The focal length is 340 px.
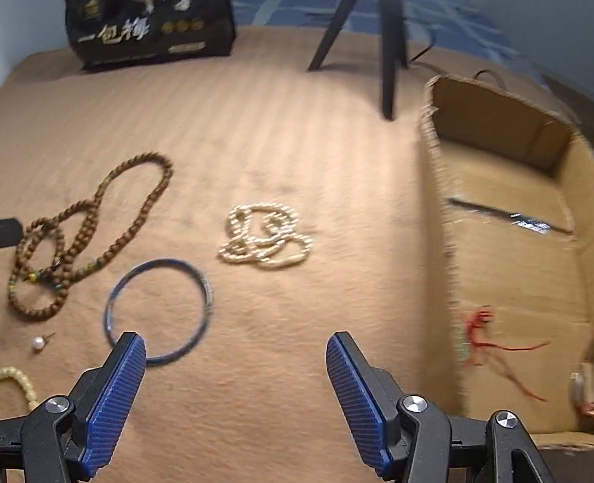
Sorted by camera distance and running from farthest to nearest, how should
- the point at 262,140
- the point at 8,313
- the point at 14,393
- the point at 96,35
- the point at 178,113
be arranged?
the point at 96,35 → the point at 178,113 → the point at 262,140 → the point at 8,313 → the point at 14,393

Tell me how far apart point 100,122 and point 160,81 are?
0.094 meters

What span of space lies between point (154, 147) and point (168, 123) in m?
0.037

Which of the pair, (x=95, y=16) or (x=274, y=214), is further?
(x=95, y=16)

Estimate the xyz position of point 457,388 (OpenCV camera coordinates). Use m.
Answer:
(0.064, 0.055, 0.110)

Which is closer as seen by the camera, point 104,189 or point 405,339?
point 405,339

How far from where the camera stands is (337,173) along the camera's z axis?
10.20 inches

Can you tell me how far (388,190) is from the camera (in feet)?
0.820

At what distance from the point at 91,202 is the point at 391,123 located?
0.917 feet

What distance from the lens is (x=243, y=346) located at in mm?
180

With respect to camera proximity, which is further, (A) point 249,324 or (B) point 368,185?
(B) point 368,185

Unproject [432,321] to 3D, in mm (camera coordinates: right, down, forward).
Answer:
(74, 42, 168)

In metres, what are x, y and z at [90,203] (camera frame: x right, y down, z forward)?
(-0.163, -0.032, 0.233)

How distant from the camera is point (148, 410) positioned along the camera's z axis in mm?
154

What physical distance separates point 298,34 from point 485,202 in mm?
352

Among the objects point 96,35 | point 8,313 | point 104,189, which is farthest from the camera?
point 96,35

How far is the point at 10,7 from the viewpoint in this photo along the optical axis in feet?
1.151

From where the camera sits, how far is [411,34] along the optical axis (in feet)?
1.596

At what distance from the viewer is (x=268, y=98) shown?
1.055ft

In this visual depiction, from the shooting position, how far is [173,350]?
0.578 ft

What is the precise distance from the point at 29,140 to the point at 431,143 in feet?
1.373

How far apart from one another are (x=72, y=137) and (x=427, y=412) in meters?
0.385

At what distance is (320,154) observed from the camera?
0.272 meters
